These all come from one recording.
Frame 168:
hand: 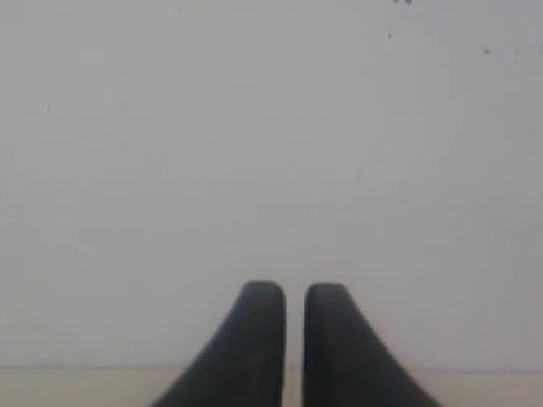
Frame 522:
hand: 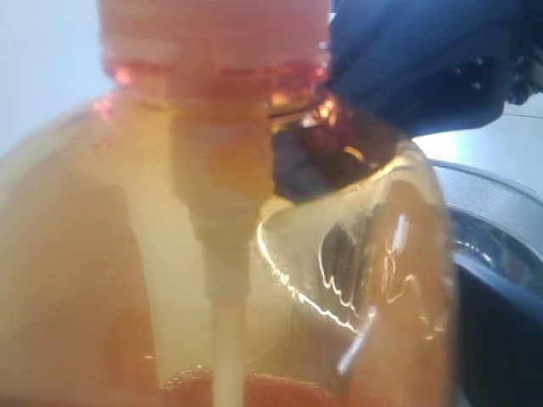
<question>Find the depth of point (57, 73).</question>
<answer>385 mm</answer>
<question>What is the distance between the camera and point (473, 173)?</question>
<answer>344 mm</answer>
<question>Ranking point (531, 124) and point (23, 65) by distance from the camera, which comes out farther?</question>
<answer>point (531, 124)</answer>
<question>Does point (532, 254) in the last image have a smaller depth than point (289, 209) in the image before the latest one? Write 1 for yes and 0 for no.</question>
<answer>1</answer>
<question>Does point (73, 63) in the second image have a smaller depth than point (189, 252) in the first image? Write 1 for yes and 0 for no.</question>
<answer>1</answer>
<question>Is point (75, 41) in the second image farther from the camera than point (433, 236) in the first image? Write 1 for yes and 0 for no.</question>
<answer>0</answer>
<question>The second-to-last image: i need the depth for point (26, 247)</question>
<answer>649 mm</answer>
